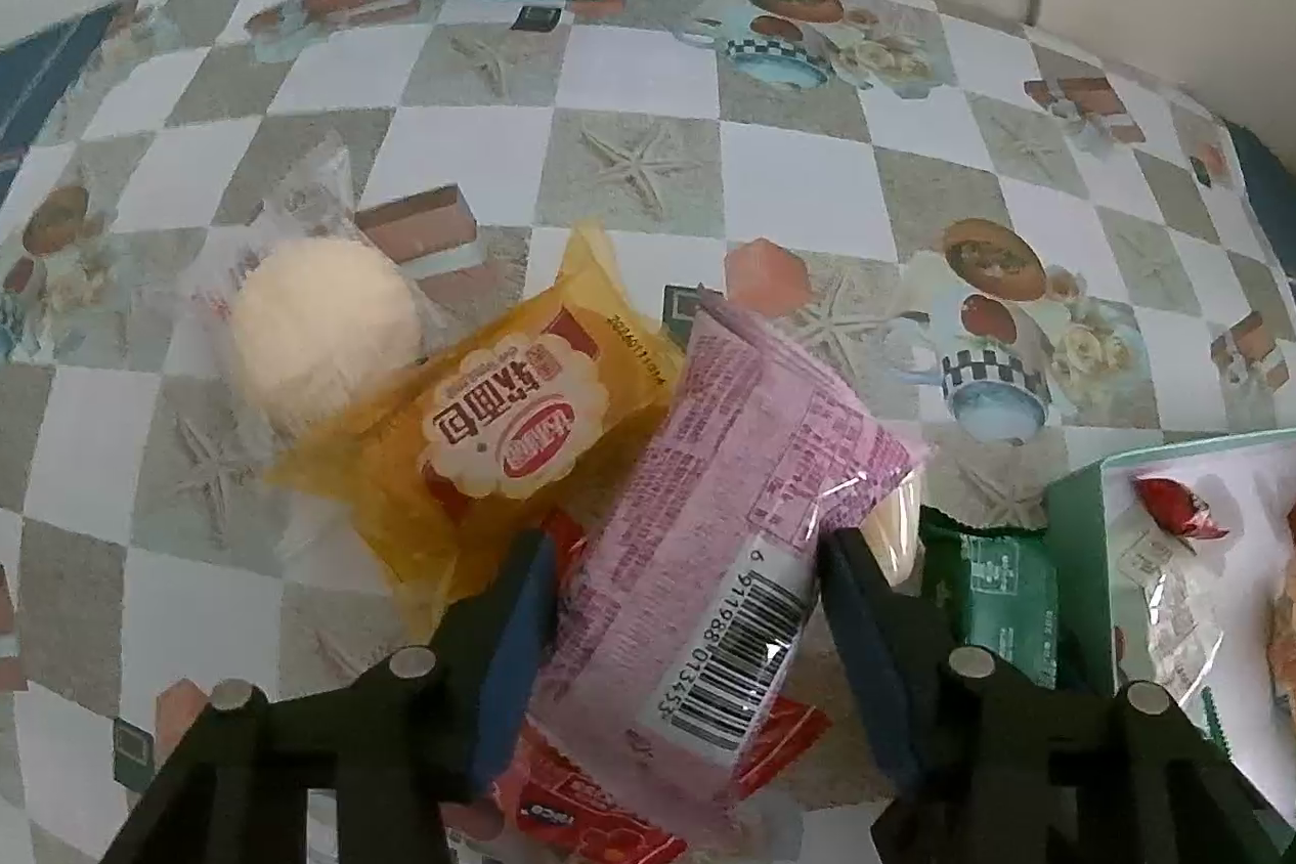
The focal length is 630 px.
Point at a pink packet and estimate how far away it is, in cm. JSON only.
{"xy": [695, 591], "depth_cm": 10.3}
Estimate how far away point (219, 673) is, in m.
0.134
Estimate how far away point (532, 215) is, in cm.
20.7
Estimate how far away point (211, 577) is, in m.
0.144
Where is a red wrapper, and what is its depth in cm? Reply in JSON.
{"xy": [547, 794], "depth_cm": 11.4}
